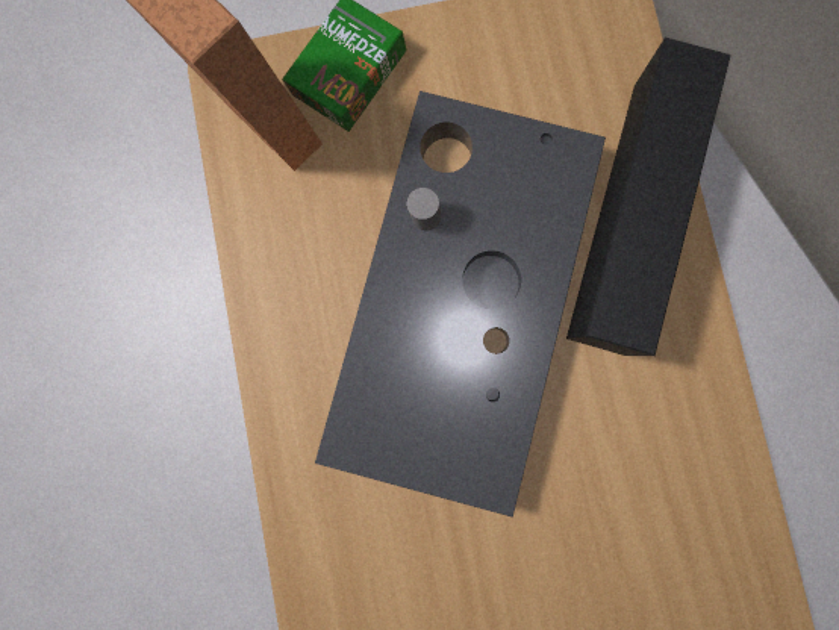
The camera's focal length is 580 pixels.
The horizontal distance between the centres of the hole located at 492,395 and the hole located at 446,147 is 0.124 m.
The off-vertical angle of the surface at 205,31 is 90°.
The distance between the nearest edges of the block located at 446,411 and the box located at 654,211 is 0.008 m.
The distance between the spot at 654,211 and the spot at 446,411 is 0.132 m.
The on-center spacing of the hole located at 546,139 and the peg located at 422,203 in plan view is 0.071 m.
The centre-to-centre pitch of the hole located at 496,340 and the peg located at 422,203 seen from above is 0.070 m.
